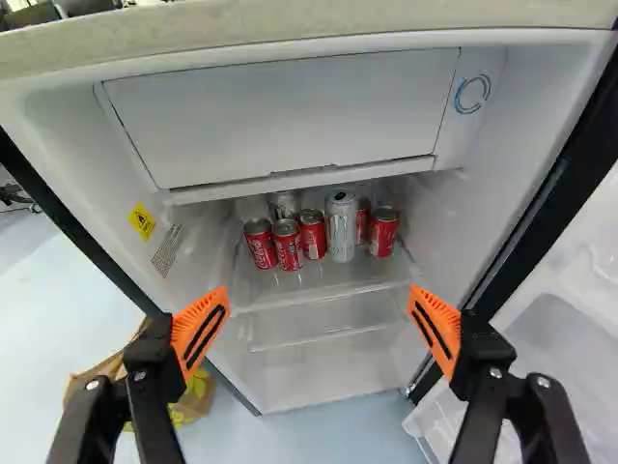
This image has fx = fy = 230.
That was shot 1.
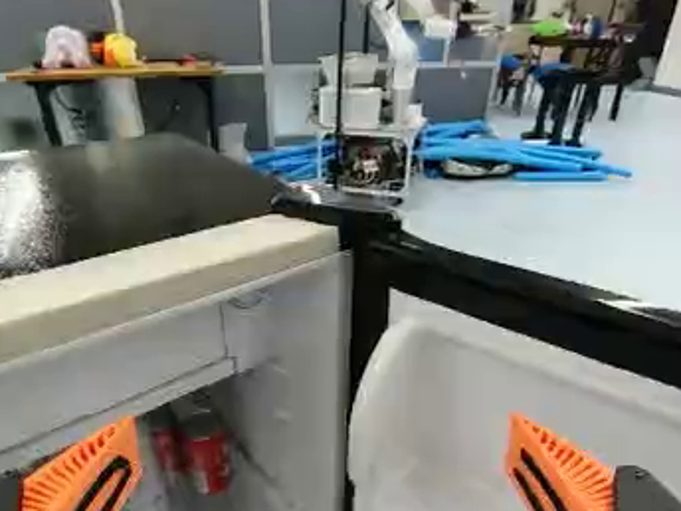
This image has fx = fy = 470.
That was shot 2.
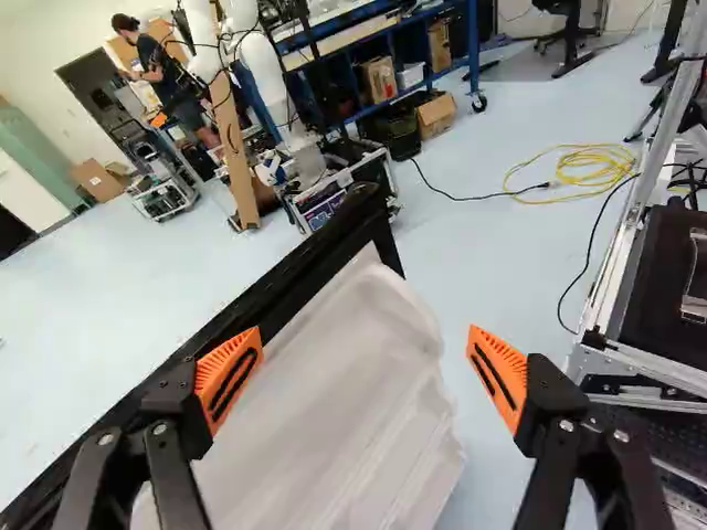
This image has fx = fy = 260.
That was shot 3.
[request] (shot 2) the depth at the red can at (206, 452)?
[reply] Looks like 53.4 centimeters.
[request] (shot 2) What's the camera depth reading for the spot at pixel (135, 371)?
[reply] Roughly 36.1 centimeters.
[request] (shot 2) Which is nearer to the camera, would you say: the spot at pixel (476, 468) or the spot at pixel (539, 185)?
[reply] That would be the spot at pixel (476, 468).
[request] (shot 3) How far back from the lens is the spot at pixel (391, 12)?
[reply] Somewhere near 177.6 centimeters.
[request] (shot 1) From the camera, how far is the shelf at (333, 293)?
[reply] 46.0 centimeters or so.
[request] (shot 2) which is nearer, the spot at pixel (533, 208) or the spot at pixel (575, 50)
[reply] The spot at pixel (533, 208), it seems.
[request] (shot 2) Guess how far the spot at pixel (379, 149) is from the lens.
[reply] It's 283.8 centimeters away.
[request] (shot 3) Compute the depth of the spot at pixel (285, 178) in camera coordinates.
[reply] 131.8 centimeters or so.
